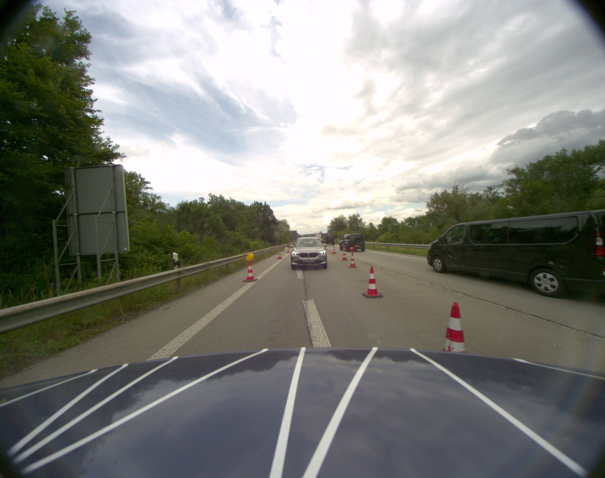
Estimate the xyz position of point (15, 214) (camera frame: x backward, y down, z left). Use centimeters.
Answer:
(-602, -77, 816)

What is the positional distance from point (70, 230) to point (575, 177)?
7356 centimetres

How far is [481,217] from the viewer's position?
33.2 metres

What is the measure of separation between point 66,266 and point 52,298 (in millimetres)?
1452

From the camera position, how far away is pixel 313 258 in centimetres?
1039

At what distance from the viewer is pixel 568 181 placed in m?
46.0

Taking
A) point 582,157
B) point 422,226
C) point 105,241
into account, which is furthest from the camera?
point 582,157

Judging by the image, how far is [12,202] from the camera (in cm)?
567

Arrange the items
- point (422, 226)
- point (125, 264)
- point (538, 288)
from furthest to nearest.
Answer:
1. point (422, 226)
2. point (125, 264)
3. point (538, 288)

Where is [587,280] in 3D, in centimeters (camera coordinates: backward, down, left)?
(-428, 79, -571)

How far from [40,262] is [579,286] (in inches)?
524

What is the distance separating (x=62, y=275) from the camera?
5932 mm

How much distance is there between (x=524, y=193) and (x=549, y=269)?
54.6 metres

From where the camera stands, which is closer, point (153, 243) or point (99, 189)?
point (99, 189)

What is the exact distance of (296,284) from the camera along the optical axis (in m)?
7.72

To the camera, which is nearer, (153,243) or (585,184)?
(153,243)

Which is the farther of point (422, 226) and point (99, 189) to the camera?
point (422, 226)

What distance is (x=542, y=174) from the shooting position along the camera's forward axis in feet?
168

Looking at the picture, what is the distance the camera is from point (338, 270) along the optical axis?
425 inches

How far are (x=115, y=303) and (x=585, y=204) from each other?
64148mm

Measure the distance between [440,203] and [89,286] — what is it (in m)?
45.0

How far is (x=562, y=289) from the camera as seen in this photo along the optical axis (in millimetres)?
4535

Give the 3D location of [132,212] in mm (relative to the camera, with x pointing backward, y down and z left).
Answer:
(-7732, -1060, 6229)
